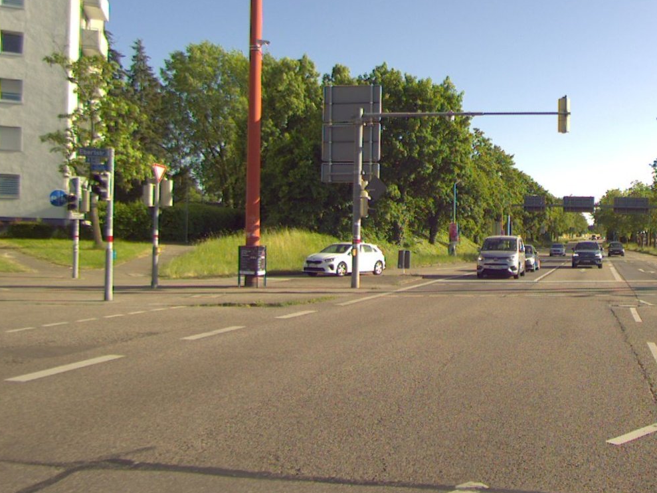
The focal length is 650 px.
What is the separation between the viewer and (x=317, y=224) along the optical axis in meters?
42.6

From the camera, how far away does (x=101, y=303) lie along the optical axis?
1422 centimetres

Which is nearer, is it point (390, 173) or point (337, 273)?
point (337, 273)

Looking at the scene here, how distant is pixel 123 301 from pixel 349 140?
994 cm

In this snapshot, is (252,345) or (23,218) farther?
(23,218)

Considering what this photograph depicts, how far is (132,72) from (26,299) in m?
58.1

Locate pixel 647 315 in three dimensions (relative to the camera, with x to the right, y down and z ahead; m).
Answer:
(6.02, 1.29, 11.60)

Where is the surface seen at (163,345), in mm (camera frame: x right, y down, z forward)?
(-2084, 1227, 9066)

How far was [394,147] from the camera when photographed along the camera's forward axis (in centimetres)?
4148

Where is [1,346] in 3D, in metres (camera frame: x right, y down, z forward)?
(-4.00, 1.20, 9.16)

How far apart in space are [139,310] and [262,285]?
21.4 ft

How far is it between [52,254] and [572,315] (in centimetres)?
2423

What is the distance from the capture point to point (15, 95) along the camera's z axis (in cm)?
4365

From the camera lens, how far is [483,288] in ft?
59.5

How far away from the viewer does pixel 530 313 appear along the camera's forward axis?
12.2m

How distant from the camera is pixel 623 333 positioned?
375 inches

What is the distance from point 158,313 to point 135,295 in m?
4.19

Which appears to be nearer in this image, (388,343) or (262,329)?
(388,343)

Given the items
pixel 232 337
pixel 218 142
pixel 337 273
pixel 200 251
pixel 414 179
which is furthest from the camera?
pixel 218 142

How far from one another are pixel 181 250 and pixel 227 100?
4225cm

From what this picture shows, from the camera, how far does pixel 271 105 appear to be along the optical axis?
201 feet

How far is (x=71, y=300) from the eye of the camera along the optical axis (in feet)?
49.2

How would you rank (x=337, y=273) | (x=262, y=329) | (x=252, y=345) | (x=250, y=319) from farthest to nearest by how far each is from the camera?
(x=337, y=273), (x=250, y=319), (x=262, y=329), (x=252, y=345)
